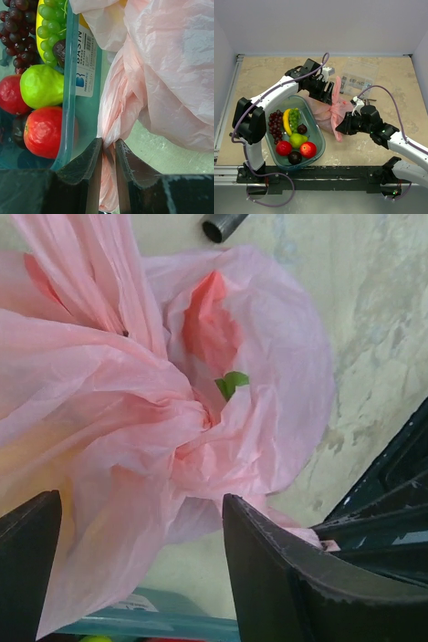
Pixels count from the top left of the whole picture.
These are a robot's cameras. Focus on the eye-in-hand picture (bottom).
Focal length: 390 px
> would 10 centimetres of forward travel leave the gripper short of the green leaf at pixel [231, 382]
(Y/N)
N.
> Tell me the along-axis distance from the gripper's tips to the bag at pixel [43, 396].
~0.022 metres.
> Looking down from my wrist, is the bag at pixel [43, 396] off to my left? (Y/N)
Y.
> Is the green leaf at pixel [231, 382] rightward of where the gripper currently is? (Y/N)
Y.
